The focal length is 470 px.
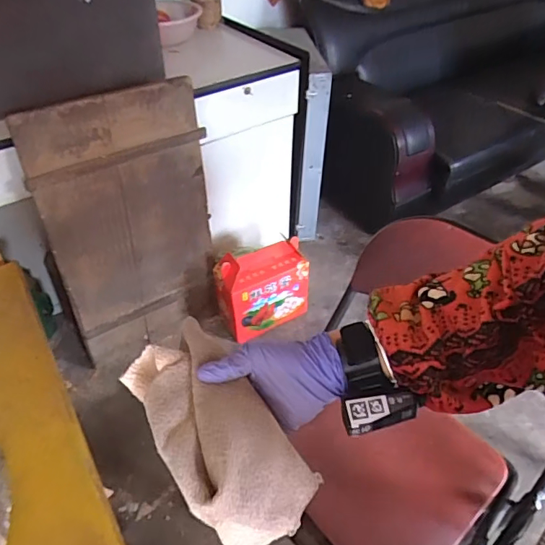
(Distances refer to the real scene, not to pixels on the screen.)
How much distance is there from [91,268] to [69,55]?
0.552 metres

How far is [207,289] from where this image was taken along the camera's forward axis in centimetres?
155.4

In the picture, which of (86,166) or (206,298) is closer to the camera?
(86,166)

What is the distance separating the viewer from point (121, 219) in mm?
1277

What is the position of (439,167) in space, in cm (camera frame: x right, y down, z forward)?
(61.6, -39.2, 174.1)

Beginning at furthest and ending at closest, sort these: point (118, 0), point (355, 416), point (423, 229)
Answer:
1. point (118, 0)
2. point (423, 229)
3. point (355, 416)

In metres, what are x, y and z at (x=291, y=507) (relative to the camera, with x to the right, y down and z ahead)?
(0.017, 0.207, 0.433)

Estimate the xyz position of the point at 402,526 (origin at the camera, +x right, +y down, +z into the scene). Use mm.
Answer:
(217, 424, 824)

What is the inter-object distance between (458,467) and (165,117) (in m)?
1.029

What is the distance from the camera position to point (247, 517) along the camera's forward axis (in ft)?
1.324

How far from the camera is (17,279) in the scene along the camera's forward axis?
1.116 metres

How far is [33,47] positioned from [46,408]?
826 millimetres

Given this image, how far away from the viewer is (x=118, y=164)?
3.857 ft

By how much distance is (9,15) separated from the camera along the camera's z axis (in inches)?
40.01

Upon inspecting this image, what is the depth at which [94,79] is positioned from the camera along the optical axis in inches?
46.93

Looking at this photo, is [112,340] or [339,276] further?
[339,276]

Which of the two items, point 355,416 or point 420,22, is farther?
point 420,22

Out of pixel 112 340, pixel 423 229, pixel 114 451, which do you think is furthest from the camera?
pixel 112 340

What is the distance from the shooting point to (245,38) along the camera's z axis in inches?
59.64

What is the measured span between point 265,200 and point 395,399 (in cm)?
124.6

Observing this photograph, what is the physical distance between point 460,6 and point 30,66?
7.098ft

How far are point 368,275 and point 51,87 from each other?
0.921 metres

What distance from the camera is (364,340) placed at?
475mm
